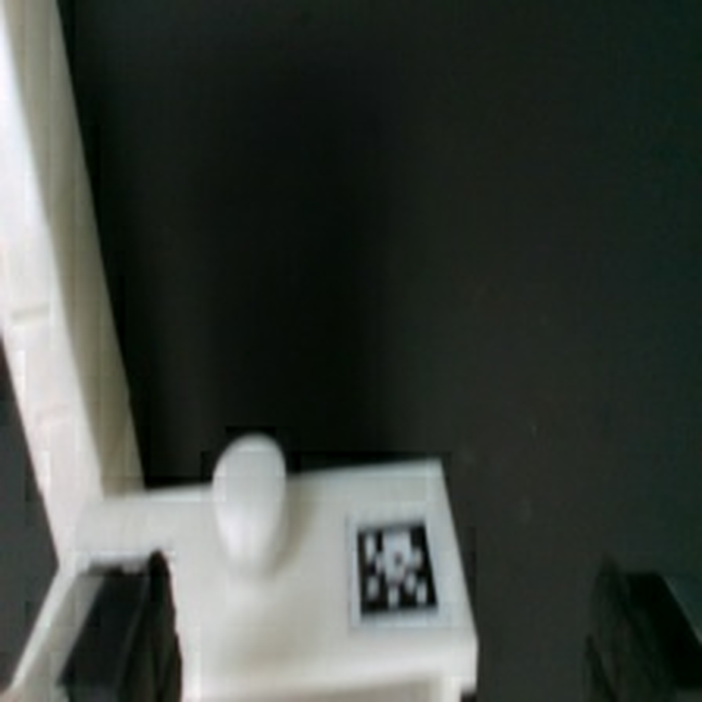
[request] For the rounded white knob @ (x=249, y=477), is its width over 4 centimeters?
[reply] no
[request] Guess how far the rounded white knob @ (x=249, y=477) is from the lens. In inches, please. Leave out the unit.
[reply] 5.1
